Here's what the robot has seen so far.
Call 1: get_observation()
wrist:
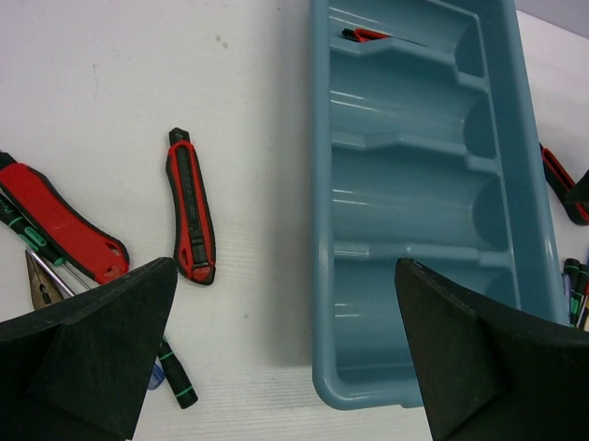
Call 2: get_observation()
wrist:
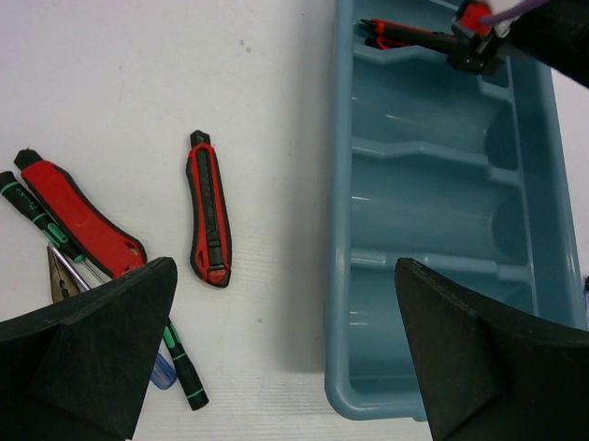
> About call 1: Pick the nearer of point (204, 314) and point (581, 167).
Point (204, 314)
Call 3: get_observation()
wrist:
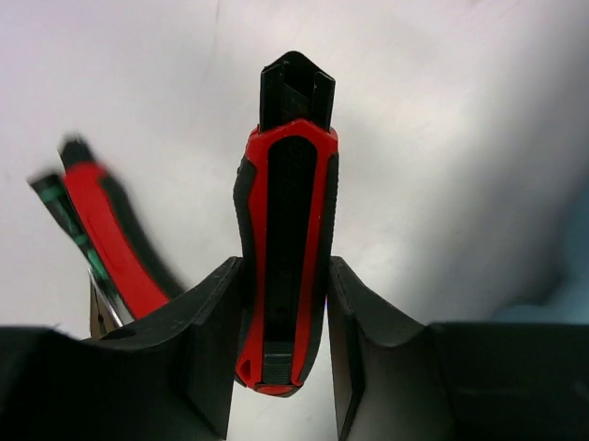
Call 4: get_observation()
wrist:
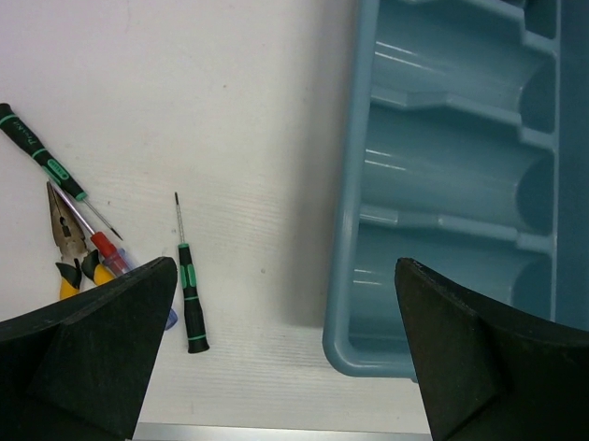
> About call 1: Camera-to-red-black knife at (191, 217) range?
34.6 centimetres
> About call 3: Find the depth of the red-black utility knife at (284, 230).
12.0 centimetres
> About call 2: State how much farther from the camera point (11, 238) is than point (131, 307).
20.0 centimetres
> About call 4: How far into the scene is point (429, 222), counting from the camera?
33.1 centimetres
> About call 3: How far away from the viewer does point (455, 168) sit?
22.1 centimetres
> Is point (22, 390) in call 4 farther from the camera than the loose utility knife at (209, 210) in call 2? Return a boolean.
False
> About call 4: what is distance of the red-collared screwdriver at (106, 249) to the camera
30.7 centimetres
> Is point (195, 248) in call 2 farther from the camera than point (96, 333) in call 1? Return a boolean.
True
